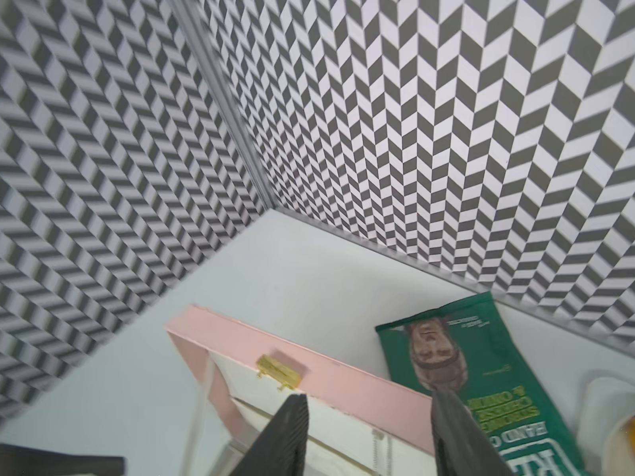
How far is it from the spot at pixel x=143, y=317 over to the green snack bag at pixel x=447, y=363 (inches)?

23.1

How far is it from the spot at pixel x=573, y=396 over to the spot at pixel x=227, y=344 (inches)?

16.9

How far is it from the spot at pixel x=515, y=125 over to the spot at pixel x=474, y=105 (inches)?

1.9

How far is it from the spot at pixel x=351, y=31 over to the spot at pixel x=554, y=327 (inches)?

19.3

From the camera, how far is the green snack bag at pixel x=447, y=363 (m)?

0.350

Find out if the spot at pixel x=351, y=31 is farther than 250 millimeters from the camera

yes

